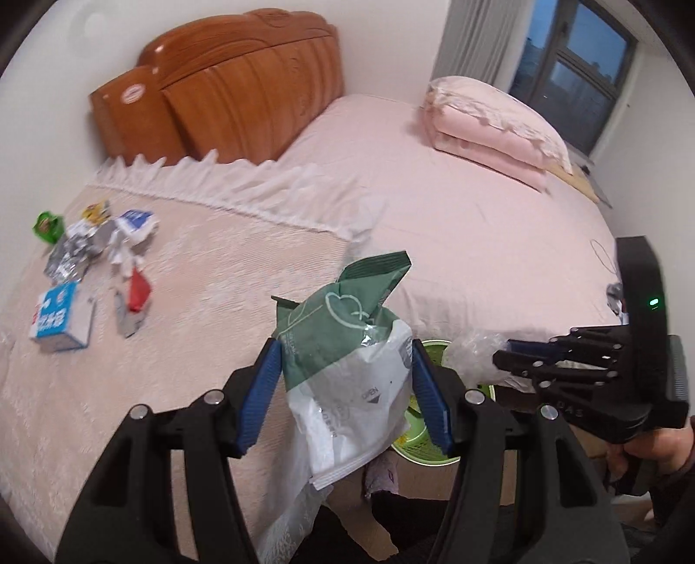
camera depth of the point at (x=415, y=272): 665 millimeters.
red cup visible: No.
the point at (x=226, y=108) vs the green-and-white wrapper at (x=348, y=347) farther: The point at (x=226, y=108).
